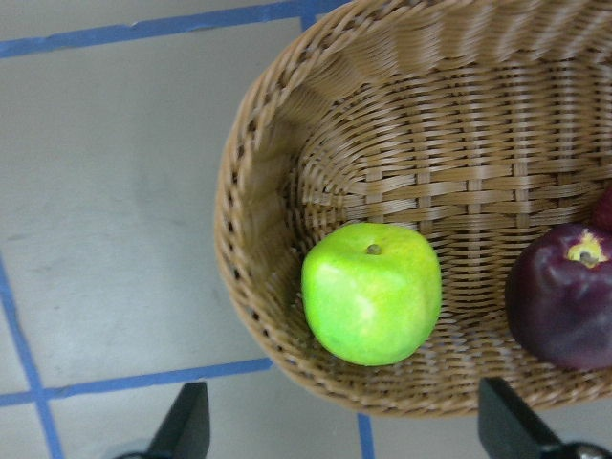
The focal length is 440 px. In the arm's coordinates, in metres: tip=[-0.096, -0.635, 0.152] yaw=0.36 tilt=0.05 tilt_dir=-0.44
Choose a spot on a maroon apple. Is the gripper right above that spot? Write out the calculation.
Maroon apple: at (565, 306)
Going straight down, the gripper lands at: (324, 313)
Error right in the picture ~ 0.135 m
Error up in the picture ~ -0.002 m
Picture right, in the arm's axes = (cos(yaw), sin(yaw)) = (cos(0.36), sin(0.36)) = (0.936, 0.352)
Picture up, in the arm's axes = (-sin(yaw), cos(yaw)) = (-0.352, 0.936)
Move = error right * picture right + error up * picture up = 0.135 * (0.936, 0.352) + (-0.002) * (-0.352, 0.936) = (0.127, 0.046) m
New position = tip + move = (-0.096, -0.635) + (0.127, 0.046) = (0.031, -0.589) m
Length of the move = sqrt(0.127**2 + 0.046**2) = 0.135 m
Lined up (within 0.02 m)? 0.135 >= 0.02, so no
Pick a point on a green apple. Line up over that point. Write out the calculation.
Green apple: at (371, 292)
Going straight down, the gripper lands at: (324, 313)
Error right in the picture ~ 0.024 m
Error up in the picture ~ 0.013 m
Picture right, in the arm's axes = (cos(yaw), sin(yaw)) = (cos(0.36), sin(0.36)) = (0.936, 0.352)
Picture up, in the arm's axes = (-sin(yaw), cos(yaw)) = (-0.352, 0.936)
Move = error right * picture right + error up * picture up = 0.024 * (0.936, 0.352) + 0.013 * (-0.352, 0.936) = (0.018, 0.021) m
New position = tip + move = (-0.096, -0.635) + (0.018, 0.021) = (-0.078, -0.614) m
Length of the move = sqrt(0.018**2 + 0.021**2) = 0.028 m
Lined up before moving (within 0.02 m)? 0.028 >= 0.02, so no
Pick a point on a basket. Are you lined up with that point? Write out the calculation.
Basket: at (459, 144)
Going straight down, the gripper lands at: (324, 313)
Error right in the picture ~ 0.092 m
Error up in the picture ~ 0.090 m
Picture right, in the arm's axes = (cos(yaw), sin(yaw)) = (cos(0.36), sin(0.36)) = (0.936, 0.352)
Picture up, in the arm's axes = (-sin(yaw), cos(yaw)) = (-0.352, 0.936)
Move = error right * picture right + error up * picture up = 0.092 * (0.936, 0.352) + 0.090 * (-0.352, 0.936) = (0.054, 0.117) m
New position = tip + move = (-0.096, -0.635) + (0.054, 0.117) = (-0.042, -0.518) m
Length of the move = sqrt(0.054**2 + 0.117**2) = 0.129 m
Lined up (within 0.02 m)? 0.129 >= 0.02, so no
